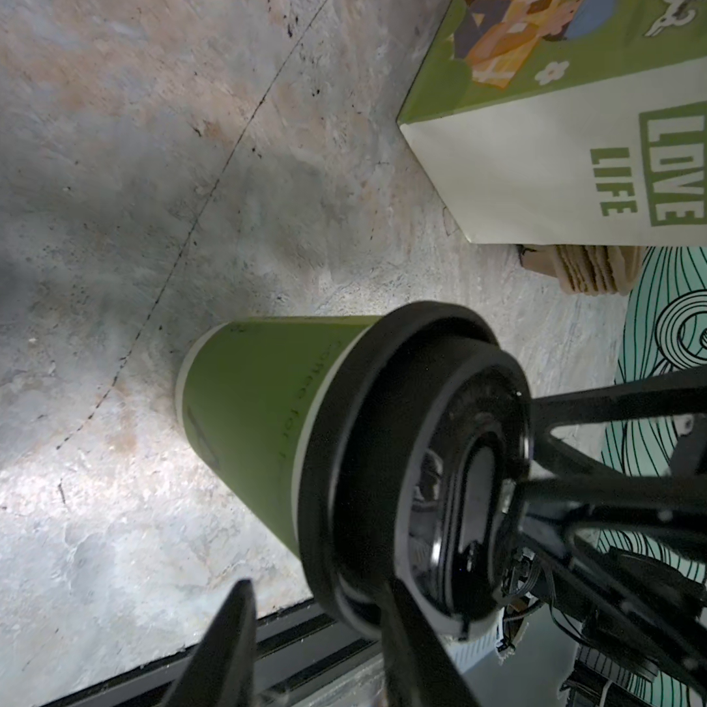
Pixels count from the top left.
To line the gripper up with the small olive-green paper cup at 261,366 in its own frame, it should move 16 millimetres left and 24 millimetres up.
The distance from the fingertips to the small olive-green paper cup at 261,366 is 62 millimetres.
